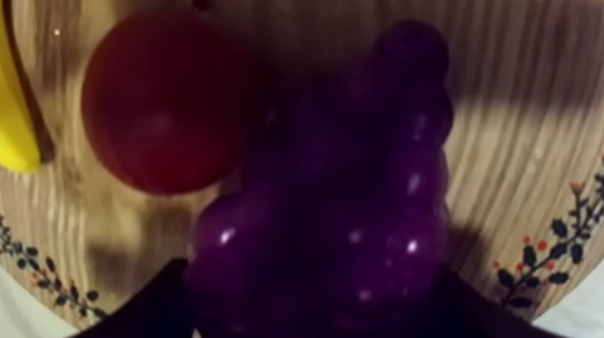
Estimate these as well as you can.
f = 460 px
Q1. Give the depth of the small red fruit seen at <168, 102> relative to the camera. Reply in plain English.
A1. The depth of the small red fruit seen at <168, 102> is 10.1 centimetres.

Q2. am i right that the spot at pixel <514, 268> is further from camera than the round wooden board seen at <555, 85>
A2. yep

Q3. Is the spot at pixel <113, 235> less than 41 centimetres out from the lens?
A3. yep

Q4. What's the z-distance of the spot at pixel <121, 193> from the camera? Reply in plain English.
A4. From where the picture was taken, the spot at pixel <121, 193> is about 16.7 centimetres away.

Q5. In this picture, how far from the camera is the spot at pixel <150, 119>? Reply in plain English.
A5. From the viewpoint of this photo, the spot at pixel <150, 119> is 10.1 centimetres away.

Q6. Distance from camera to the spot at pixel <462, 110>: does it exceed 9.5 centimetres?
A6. yep

